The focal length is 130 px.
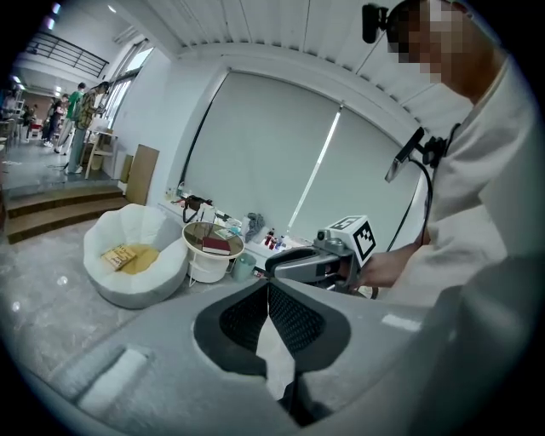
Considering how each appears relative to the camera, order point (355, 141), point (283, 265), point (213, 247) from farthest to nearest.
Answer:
point (355, 141) > point (213, 247) > point (283, 265)

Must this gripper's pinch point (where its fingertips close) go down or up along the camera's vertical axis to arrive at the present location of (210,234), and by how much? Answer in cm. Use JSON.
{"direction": "down", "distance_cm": 12.9}

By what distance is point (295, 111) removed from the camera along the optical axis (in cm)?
141.0

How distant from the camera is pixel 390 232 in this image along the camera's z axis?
1.555 meters

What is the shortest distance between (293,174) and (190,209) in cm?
144.8

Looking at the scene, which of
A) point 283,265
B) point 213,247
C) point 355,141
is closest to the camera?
point 283,265

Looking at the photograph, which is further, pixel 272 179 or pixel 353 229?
pixel 272 179

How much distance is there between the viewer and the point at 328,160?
4.855 feet

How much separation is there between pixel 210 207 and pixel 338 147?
1814mm

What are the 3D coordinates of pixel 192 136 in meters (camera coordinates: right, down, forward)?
(-1.143, -1.178, 1.552)

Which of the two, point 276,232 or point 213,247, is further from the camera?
point 276,232

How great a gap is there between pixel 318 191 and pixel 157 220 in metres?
1.830

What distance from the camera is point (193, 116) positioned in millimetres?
1366

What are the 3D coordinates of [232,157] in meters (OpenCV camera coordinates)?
(-0.507, -0.801, 1.611)

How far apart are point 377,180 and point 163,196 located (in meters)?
3.060

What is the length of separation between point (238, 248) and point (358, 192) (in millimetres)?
1641

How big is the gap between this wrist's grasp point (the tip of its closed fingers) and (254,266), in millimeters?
1380

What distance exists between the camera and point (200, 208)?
5.066 feet

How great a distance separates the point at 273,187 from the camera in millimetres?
1613

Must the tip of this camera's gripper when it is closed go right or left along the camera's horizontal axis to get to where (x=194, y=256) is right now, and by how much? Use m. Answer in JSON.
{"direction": "left", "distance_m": 0.667}

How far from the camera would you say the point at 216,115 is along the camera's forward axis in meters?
1.521

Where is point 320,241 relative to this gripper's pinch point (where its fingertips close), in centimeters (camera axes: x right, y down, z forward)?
(8.4, -0.8, 11.5)

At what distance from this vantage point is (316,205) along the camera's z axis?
1.592 m

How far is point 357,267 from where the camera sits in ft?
0.635

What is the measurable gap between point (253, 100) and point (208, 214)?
5.542 feet

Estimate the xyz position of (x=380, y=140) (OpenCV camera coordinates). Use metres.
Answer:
(1.550, -1.070, 1.337)

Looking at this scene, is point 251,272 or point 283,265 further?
point 251,272
